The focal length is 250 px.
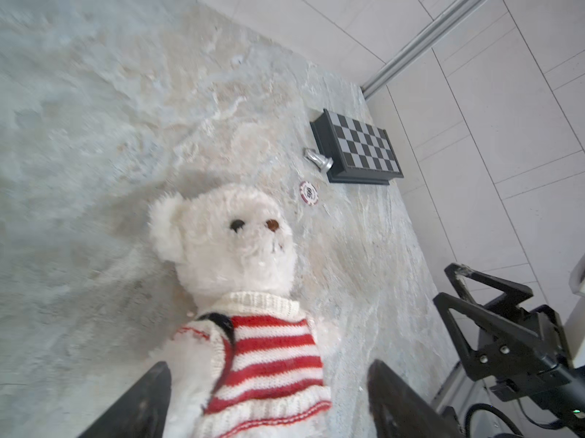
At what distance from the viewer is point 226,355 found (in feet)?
0.500

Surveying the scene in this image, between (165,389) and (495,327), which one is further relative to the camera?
(495,327)

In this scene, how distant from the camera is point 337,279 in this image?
0.399 m

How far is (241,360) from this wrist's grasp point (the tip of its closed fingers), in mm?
79

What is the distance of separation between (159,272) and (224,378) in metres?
0.125

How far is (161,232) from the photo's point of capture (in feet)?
0.667

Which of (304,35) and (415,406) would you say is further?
(304,35)

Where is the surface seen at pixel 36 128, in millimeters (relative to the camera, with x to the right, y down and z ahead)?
(-224, -75, 197)

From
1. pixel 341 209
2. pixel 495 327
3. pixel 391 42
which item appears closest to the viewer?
pixel 495 327

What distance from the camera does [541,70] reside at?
1.850 feet

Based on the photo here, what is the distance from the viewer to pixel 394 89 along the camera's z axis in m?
0.754

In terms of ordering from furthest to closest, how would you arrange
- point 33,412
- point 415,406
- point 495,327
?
1. point 495,327
2. point 33,412
3. point 415,406

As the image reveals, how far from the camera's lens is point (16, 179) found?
176mm

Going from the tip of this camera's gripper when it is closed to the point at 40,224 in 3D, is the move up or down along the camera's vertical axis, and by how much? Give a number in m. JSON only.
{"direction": "up", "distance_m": 0.053}

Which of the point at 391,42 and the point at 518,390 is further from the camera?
the point at 391,42

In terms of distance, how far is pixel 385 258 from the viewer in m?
0.521

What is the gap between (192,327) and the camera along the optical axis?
0.519 ft

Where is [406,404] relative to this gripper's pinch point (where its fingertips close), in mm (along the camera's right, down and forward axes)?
(42, -7, -21)

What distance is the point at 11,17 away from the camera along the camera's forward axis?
0.215 m

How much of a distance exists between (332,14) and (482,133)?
1.383ft

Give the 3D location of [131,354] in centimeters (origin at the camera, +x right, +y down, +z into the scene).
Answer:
(-13.5, 10.7, 18.8)

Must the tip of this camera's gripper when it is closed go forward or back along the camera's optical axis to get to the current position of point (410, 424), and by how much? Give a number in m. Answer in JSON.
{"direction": "back", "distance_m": 0.025}

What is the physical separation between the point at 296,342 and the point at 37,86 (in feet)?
1.034

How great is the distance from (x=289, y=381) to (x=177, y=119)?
0.294 meters

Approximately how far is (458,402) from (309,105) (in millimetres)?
640

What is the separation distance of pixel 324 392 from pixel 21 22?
0.421 m

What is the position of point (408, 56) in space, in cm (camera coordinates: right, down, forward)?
(29.9, -39.7, 70.6)
